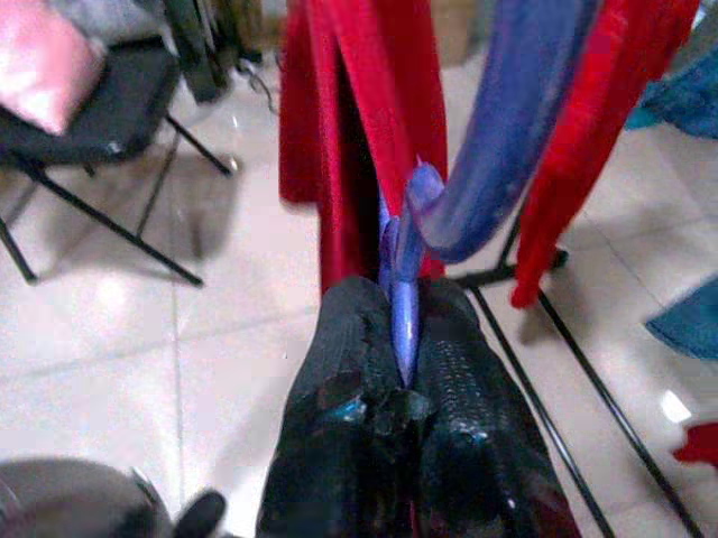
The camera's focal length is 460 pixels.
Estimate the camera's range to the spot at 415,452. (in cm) 5.9 cm
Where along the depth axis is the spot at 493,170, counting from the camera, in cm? 6.1 cm
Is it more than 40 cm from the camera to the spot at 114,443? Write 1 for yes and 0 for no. 1
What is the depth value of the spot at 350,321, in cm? 7.1 cm
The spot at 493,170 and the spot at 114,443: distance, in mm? 969 mm
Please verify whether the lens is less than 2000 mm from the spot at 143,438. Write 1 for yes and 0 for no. 1
